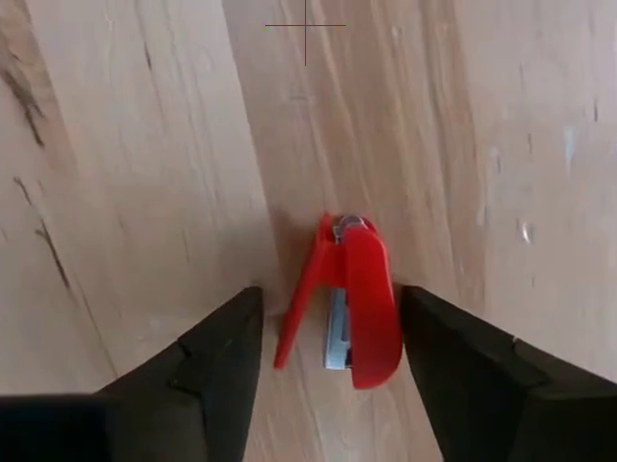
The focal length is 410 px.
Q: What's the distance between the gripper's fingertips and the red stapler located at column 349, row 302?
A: Approximately 1.1 cm.
